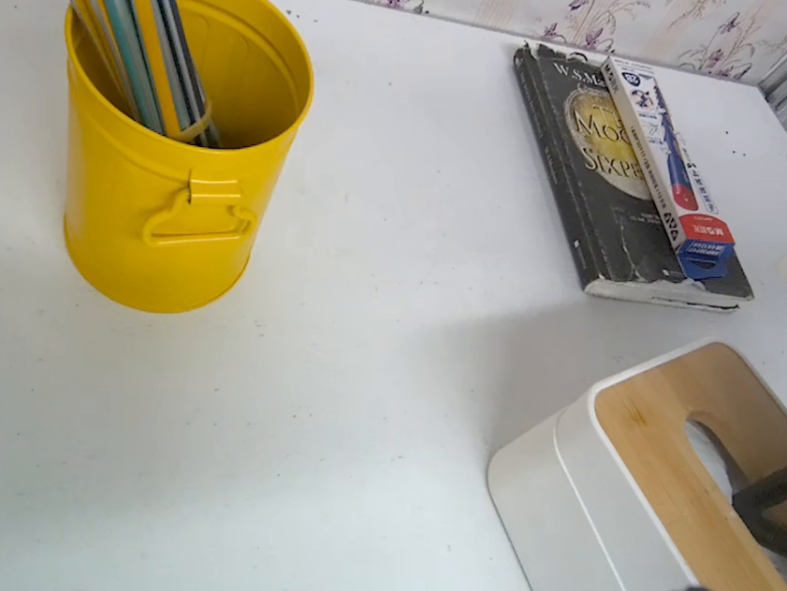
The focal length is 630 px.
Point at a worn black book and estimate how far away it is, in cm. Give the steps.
Location: (622, 254)
Edge pixels: (516, 76), (684, 306)
Size in pixels = √((684 − 516)² + (306 − 76)²) = 285 px
True size ≈ 21.4 cm
Distance from the camera = focal length × true size ÷ size in pixels = 630 × 21.4 ÷ 285 = 47.3 cm
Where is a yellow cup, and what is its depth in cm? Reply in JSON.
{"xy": [167, 203], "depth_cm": 23.6}
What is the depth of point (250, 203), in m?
0.256
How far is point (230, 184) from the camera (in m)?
0.233
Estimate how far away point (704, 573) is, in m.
0.235
